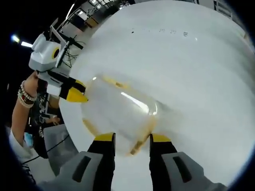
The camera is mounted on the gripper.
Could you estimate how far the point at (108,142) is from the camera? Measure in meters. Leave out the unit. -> 0.080
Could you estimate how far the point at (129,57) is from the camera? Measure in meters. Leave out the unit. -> 0.248
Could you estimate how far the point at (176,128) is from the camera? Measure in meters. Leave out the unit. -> 0.146
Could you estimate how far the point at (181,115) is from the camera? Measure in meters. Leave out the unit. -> 0.148
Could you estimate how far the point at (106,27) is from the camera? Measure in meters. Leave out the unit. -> 0.448
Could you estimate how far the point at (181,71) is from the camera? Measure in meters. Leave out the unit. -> 0.166
